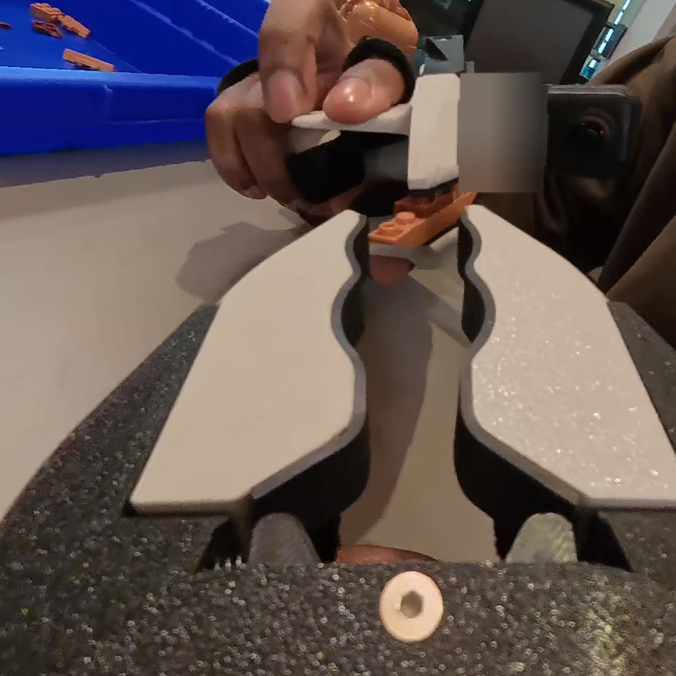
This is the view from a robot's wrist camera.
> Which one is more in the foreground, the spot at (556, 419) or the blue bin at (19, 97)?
the spot at (556, 419)
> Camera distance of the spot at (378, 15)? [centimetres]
approximately 39.1 cm
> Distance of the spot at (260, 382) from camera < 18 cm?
yes
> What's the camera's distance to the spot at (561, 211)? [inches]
approximately 16.1 in
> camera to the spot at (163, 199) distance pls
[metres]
approximately 0.307 m
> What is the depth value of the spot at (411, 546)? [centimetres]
approximately 19.7 cm
